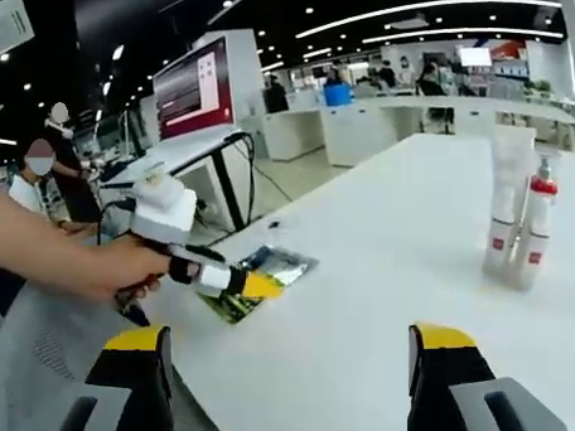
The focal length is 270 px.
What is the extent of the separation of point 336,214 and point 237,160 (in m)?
1.682

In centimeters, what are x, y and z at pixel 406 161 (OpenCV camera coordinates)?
(38.3, -17.2, 78.7)

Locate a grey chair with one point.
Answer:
(47, 382)

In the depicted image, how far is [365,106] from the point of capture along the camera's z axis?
2574 millimetres

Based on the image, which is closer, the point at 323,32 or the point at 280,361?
the point at 280,361

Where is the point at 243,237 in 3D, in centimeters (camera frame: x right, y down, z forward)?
(-8.4, 4.3, 51.3)

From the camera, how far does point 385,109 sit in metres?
2.527

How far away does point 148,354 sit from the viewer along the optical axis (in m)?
0.079

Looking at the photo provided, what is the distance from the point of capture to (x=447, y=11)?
3.372 m

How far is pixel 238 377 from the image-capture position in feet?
0.798

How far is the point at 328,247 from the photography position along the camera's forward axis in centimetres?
44.2

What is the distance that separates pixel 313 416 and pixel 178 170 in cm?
43.7

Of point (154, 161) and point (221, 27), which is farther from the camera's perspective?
point (221, 27)

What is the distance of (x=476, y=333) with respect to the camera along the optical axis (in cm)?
21.9

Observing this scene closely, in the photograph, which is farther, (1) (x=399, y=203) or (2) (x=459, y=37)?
(2) (x=459, y=37)

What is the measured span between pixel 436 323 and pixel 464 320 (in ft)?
0.117

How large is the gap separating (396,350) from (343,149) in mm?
2944

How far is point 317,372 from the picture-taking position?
9.30 inches
